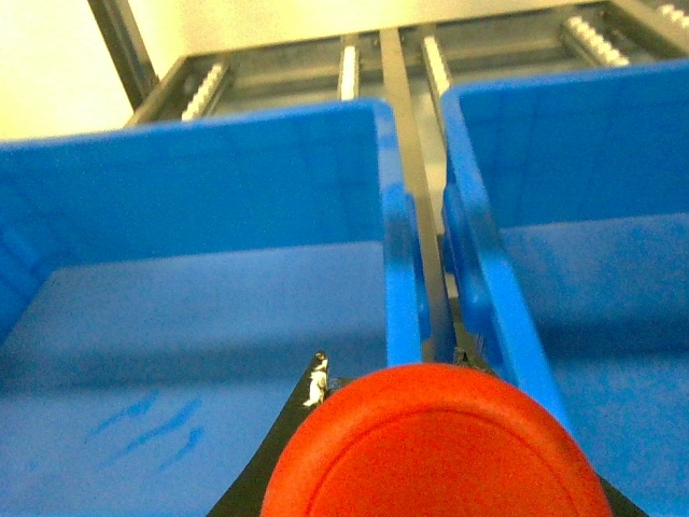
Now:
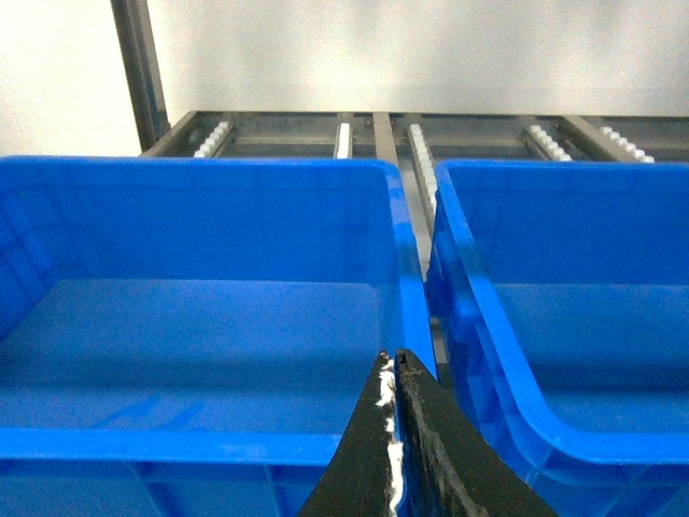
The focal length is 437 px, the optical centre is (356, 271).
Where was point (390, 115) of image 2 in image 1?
[399, 30]
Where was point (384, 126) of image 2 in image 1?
[393, 45]
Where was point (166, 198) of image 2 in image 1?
[134, 174]
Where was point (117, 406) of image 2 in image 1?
[115, 408]
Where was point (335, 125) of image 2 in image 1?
[338, 51]
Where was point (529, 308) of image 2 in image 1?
[569, 255]
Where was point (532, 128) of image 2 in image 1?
[571, 21]
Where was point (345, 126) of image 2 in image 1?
[349, 51]
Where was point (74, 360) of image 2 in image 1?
[71, 359]
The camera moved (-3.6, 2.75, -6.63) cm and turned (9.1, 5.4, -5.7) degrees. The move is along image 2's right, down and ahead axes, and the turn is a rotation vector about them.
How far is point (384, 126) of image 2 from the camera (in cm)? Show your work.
Match in image 1: (393, 45)
Lens distortion: small
Without the rotation = (393, 45) rotated by (-9.1, -5.4, 5.7) degrees = (368, 130)
Disparity in x = 368 - 384 = -16 px
Pixels from centre = 368 - 356 = 12 px
Depth = (focal length · move right - pixels from centre · move ahead) / disparity = (437 · (-3.6) - 12 · (-6.63)) / (-16) = (-1573.2 - (-79.56)) / (-16) = -1493.64 / (-16) = 93.4 cm
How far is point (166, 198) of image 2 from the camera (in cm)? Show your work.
Match in image 1: (134, 174)
Lens distortion: small
Without the rotation = (134, 174) rotated by (-9.1, -5.4, 5.7) degrees = (94, 218)
Disparity in x = 94 - 166 = -72 px
Pixels from centre = 94 - 356 = -262 px
Depth = (focal length · move right - pixels from centre · move ahead) / disparity = (437 · (-3.6) - (-262) · (-6.63)) / (-72) = (-1573.2 - 1737.06) / (-72) = -3310.26 / (-72) = 46.0 cm
